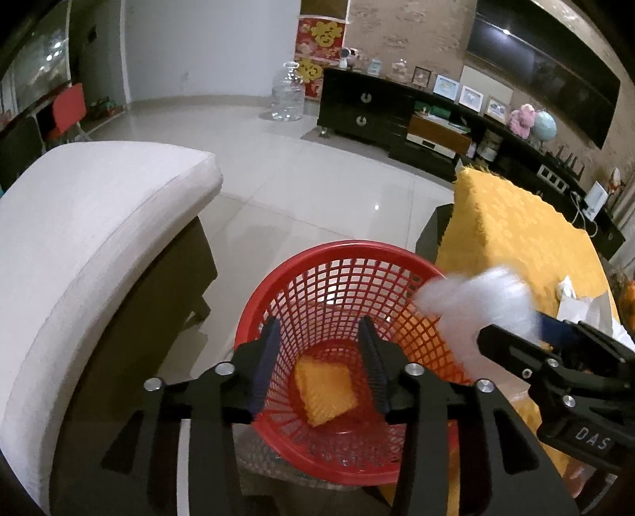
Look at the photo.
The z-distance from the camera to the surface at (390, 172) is 45 inches.
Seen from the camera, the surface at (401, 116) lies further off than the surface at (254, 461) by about 33 inches.
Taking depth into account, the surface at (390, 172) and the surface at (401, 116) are 13 inches apart.
